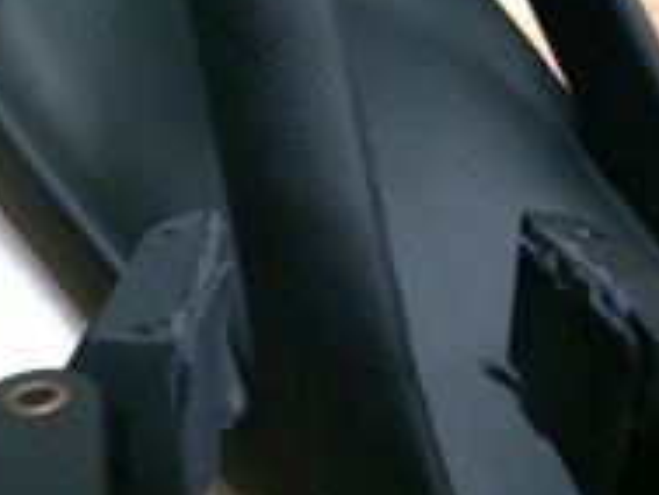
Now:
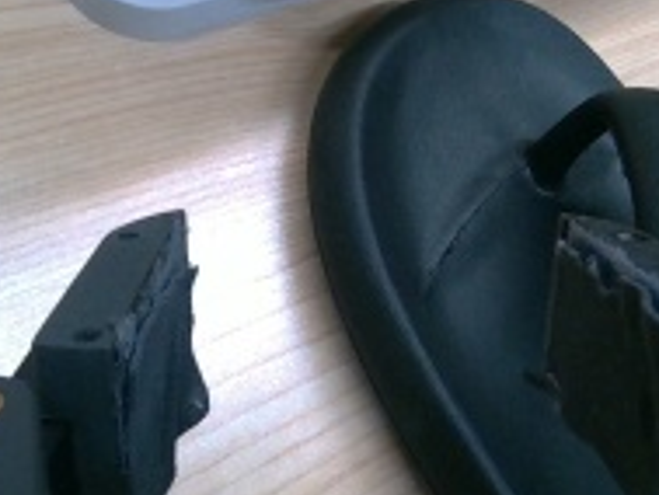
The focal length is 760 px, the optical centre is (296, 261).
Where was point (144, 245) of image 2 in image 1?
on the gripper
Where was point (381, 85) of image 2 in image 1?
out of view
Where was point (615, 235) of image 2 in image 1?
on the gripper
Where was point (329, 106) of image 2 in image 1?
out of view
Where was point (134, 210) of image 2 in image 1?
out of view
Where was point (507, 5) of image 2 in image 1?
out of view
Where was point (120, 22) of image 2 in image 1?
out of view
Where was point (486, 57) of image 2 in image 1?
out of view
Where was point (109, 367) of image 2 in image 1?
on the gripper
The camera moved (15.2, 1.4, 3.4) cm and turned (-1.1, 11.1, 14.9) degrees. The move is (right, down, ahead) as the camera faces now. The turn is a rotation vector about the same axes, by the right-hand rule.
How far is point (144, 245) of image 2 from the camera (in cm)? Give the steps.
Match in image 1: it moves with the camera, so can't triangulate
Depth by eye: about 9.5 cm
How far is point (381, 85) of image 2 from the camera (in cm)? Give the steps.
Match in image 1: out of view, so can't triangulate
Depth by eye: about 18.6 cm
